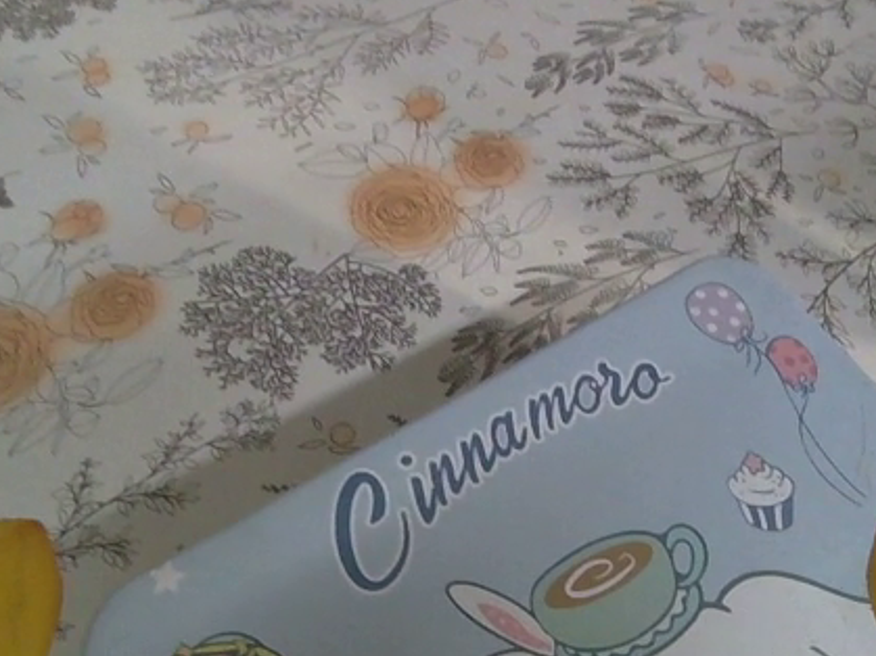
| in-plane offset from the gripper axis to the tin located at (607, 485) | Right: 3.1 cm, down: 4.5 cm |
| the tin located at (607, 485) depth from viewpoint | 16.9 cm |
